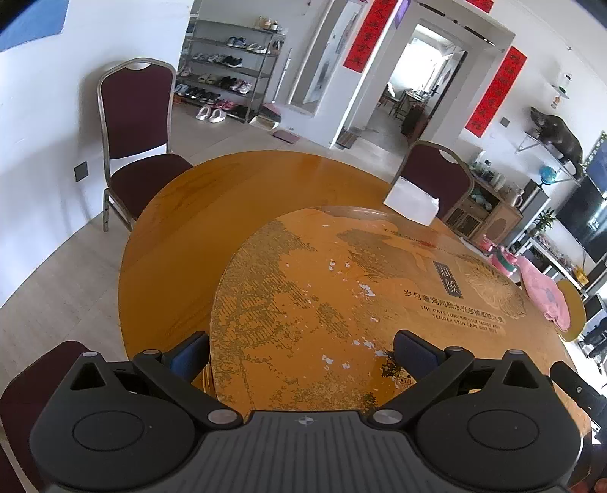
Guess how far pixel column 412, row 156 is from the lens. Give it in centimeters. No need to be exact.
134

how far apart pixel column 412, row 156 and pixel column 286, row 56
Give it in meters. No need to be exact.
2.08

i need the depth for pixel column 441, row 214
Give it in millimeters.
1411

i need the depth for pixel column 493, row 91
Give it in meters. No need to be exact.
1.93

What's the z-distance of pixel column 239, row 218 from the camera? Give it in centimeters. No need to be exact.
56

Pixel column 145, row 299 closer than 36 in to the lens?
Yes.

